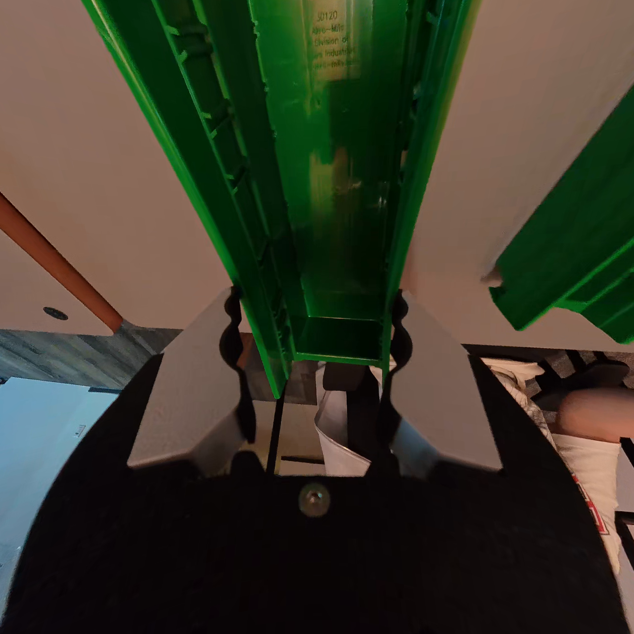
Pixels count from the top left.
From the viewpoint of this photo, the spot at pixel (513, 409) is 7.2 cm away.
Along the camera's viewing axis, the spot at pixel (45, 99) is 23.1 cm out.
Between the spot at pixel (238, 556) and the spot at pixel (513, 409), the distance is 7.3 cm.
The z-distance from the camera to the spot at pixel (371, 555) is 4.3 cm.
The estimated depth of the spot at pixel (238, 556) from the camera is 4.3 cm.
Comparing the spot at pixel (49, 404) with the spot at pixel (239, 20), the nearer to the camera is the spot at pixel (239, 20).
The spot at pixel (197, 138) lies at roughly 10.4 cm from the camera.
